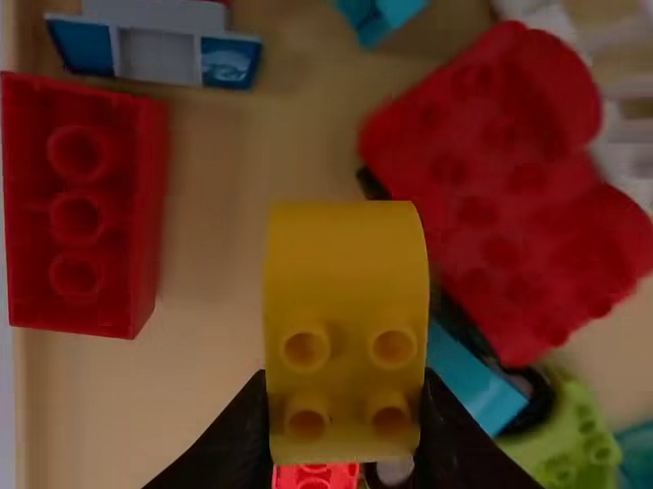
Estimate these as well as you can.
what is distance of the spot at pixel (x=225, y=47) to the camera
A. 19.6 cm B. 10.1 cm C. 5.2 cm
B.
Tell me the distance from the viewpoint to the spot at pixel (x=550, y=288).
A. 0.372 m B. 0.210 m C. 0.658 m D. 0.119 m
D.
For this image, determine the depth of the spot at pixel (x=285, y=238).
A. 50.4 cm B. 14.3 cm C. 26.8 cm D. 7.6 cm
D.
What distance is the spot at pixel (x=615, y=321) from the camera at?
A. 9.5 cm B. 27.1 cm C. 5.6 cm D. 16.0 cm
D.
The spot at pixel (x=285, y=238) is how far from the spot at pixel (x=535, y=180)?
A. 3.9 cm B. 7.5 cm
B.
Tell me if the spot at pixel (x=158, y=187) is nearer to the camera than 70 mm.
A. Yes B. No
B.
